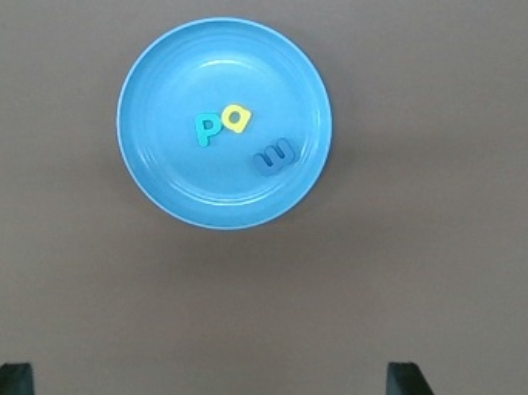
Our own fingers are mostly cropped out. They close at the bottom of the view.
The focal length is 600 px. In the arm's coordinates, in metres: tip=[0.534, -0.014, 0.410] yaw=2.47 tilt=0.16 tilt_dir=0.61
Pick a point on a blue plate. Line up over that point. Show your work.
Blue plate: pixel (223, 101)
Spot straight below the gripper: (259, 111)
Gap right in the picture ~ -0.034 m
Gap up in the picture ~ 0.010 m
Picture right, in the arm's axes = (cos(yaw), sin(yaw)) = (cos(2.47), sin(2.47)) = (-0.783, 0.622)
Picture up, in the arm's axes = (-sin(yaw), cos(yaw)) = (-0.622, -0.783)
Move = gap right * picture right + gap up * picture up = -0.034 * (-0.783, 0.622) + 0.010 * (-0.622, -0.783) = (0.020, -0.029) m
Goal = tip + move = (0.534, -0.014) + (0.020, -0.029) = (0.554, -0.043) m
Length of the move = sqrt(0.020**2 + (-0.029)**2) = 0.035 m
Lined up already (within 0.02 m)? 0.035 >= 0.02, so no
